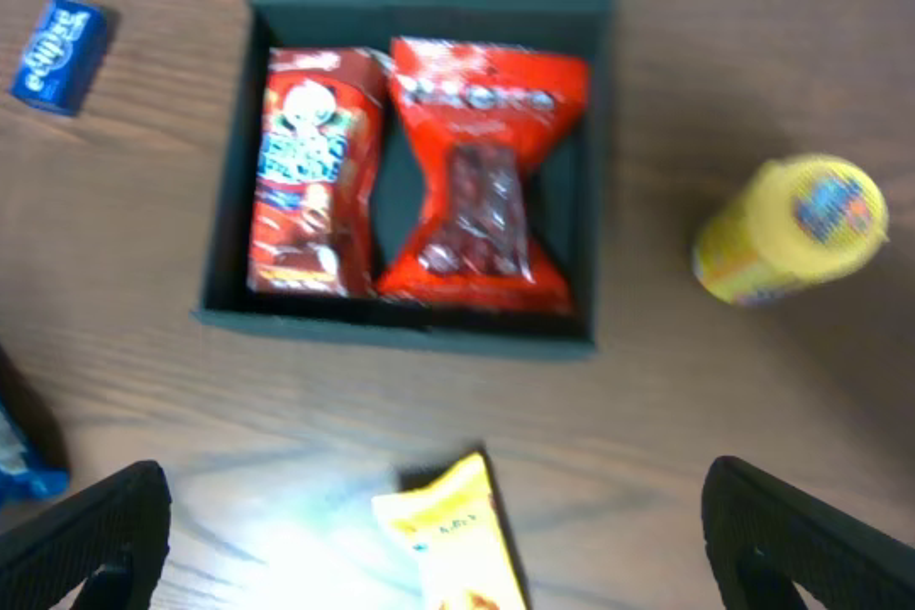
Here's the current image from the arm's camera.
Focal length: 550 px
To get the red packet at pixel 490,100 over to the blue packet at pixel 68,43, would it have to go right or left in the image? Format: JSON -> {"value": "left"}
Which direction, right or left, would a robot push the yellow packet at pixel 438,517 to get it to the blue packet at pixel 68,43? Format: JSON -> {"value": "left"}
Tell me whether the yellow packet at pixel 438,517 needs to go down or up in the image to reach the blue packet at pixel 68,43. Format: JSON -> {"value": "up"}
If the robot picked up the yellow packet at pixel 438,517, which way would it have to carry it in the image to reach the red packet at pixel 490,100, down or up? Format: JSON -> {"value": "up"}
